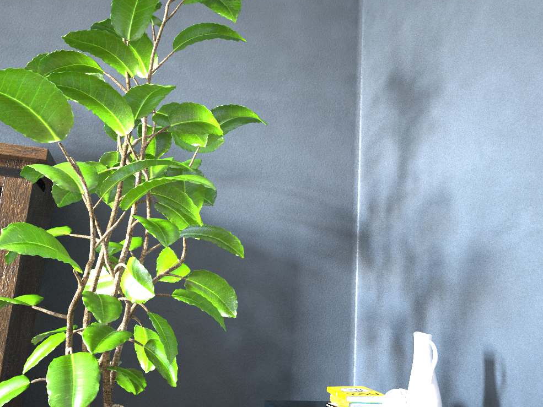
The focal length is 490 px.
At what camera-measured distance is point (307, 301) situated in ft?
7.30

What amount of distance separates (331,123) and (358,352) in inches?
43.4

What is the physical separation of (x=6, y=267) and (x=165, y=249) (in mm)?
496

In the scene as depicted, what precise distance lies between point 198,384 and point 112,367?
878 mm

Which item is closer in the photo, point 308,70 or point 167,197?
point 167,197

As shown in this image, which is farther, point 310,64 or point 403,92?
point 310,64

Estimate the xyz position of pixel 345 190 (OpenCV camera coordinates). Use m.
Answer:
(0.36, -0.06, 2.39)

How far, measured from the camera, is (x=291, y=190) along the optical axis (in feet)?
7.59

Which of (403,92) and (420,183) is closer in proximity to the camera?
(420,183)

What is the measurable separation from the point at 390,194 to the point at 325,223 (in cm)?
37

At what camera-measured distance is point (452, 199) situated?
5.42 ft

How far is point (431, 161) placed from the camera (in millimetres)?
1809

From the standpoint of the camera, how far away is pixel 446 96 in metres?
1.77

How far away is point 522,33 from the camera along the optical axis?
143cm

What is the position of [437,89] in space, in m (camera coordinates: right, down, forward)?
(0.62, -0.42, 1.83)

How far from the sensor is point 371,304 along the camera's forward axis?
213 centimetres

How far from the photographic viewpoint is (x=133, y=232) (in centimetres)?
209

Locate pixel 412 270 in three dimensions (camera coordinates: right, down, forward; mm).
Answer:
(535, 255, 1845)

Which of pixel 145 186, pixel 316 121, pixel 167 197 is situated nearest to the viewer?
pixel 145 186

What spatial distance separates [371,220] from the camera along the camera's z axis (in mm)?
2237

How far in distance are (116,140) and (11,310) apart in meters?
0.64

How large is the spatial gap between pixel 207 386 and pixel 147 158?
1.03m

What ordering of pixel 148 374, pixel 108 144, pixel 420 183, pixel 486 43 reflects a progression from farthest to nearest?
pixel 108 144
pixel 148 374
pixel 420 183
pixel 486 43
